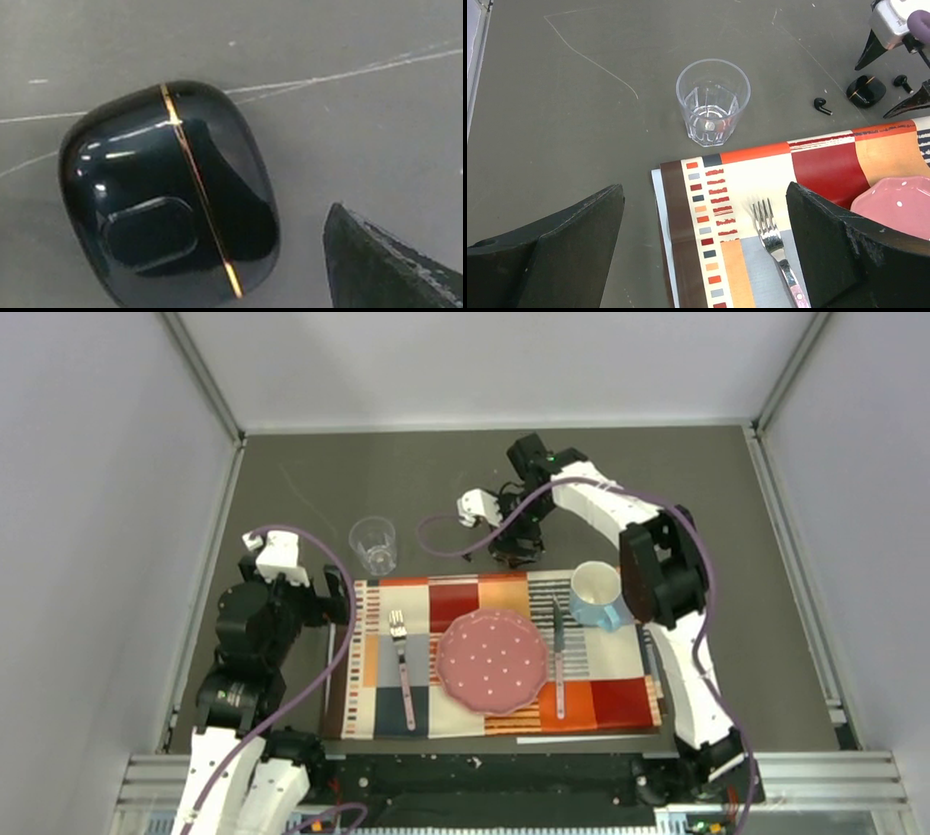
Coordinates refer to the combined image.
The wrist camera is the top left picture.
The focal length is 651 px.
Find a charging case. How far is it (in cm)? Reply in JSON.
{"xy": [167, 201], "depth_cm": 13.7}
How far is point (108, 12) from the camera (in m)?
0.147
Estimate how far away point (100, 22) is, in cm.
14.7
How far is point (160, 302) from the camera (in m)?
0.147
